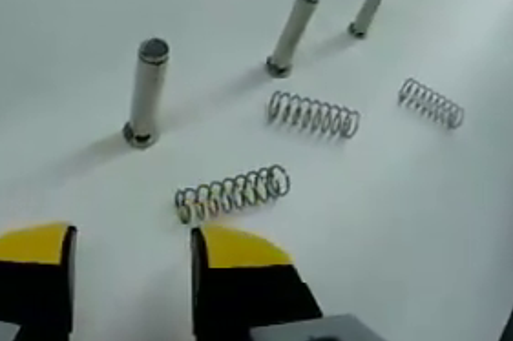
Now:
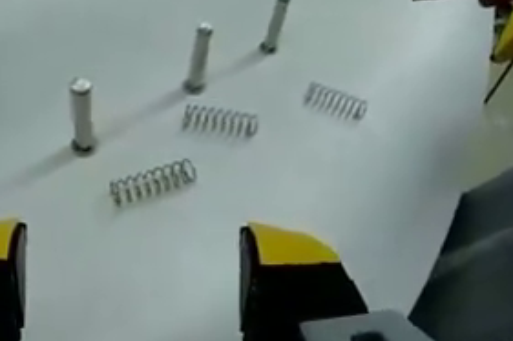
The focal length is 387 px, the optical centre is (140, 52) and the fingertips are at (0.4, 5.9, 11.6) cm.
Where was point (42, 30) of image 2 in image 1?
out of view
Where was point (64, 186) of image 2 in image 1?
[117, 184]
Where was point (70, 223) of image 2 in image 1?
[125, 228]
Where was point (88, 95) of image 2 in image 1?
[162, 65]
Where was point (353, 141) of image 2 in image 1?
[446, 153]
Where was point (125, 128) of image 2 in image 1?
[191, 115]
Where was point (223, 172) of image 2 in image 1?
[316, 181]
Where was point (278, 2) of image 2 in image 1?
out of view
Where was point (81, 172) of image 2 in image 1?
[136, 167]
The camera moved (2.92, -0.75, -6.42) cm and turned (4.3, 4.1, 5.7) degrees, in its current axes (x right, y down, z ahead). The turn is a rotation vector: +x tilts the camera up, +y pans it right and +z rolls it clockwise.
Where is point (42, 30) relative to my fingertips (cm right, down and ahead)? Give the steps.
Same point in image 1: out of view, so can't triangulate
Estimated depth ≈ 35.0 cm
Right of the camera = (x - centre x) * depth / focal length = (42 - 140) * 35.0 / 387 = -8.9 cm
Down from the camera = (y - centre y) * depth / focal length = (30 - 52) * 35.0 / 387 = -2.0 cm
From the fingertips = (right, down, depth) - fingertips = (-8.9, -2.0, 35.0) - (0.4, 5.9, 11.6) = (-9.3, -7.9, 23.4) cm
Would the fingertips close on that exact spot? no
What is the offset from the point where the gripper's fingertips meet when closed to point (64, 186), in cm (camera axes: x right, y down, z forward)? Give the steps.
Same point in image 1: (117, 184)
Lens distortion: small
Without the rotation = (117, 184) rotated by (-4.3, -4.1, -5.7) degrees = (103, 221)
Parallax in x = 103 - 64 = 39 px
Pixels from centre = 103 - 140 = -37 px
Depth = (focal length * move right - pixels from centre * move ahead) / parallax = (387 * 2.92 - (-37) * (-6.42)) / 39 = (1130.04 - 237.54) / 39 = 892.5 / 39 = 22.9 cm
Right of the camera ≈ -4.7 cm
Down from the camera ≈ 8.5 cm
From the fingertips = (right, down, depth) - fingertips = (-4.7, 8.5, 22.9) - (0.4, 5.9, 11.6) = (-5.1, 2.6, 11.3) cm
Would the fingertips close on that exact spot? no
